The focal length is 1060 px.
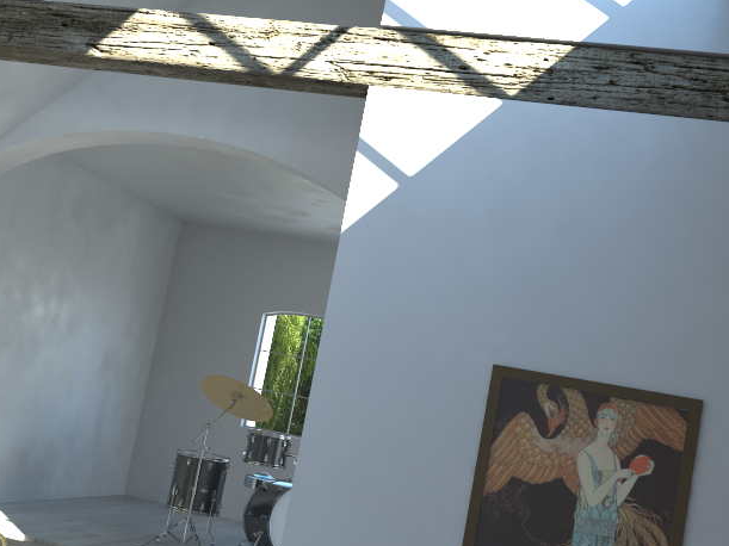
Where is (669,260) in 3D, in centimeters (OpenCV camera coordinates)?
(109, -4, 379)

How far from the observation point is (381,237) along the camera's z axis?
4.06m

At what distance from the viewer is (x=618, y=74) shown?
3966mm

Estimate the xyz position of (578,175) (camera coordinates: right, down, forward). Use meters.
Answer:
(0.79, -0.36, 3.92)

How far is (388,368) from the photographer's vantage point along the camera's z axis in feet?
13.0

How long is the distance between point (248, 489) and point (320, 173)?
232 inches

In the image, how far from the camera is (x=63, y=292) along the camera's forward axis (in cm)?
930

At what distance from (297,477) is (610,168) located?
163 centimetres

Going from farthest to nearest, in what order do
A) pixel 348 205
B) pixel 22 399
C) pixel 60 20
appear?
pixel 22 399 > pixel 60 20 > pixel 348 205

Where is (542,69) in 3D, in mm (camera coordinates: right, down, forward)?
(677, -775, 4043)

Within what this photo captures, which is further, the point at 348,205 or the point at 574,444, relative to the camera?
the point at 348,205

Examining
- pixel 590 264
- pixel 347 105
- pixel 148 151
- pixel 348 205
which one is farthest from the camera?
pixel 148 151

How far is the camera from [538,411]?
150 inches

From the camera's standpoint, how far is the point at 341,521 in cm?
391

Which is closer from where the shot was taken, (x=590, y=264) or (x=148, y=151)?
(x=590, y=264)

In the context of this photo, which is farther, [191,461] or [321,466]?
[191,461]

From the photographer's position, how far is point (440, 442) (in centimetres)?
387

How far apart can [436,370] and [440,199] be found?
65 cm

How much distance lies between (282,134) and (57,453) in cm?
520

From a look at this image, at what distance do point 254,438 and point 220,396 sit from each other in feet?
1.41

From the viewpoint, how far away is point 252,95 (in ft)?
18.7

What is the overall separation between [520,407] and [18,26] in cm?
274

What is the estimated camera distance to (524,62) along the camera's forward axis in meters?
4.06
